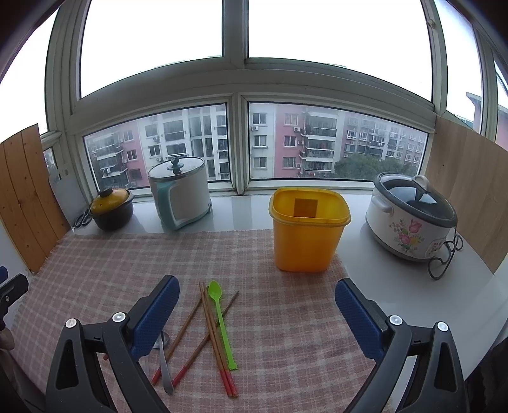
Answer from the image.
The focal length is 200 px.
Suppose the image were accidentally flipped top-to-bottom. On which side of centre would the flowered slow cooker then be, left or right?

right

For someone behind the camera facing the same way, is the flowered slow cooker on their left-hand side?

no

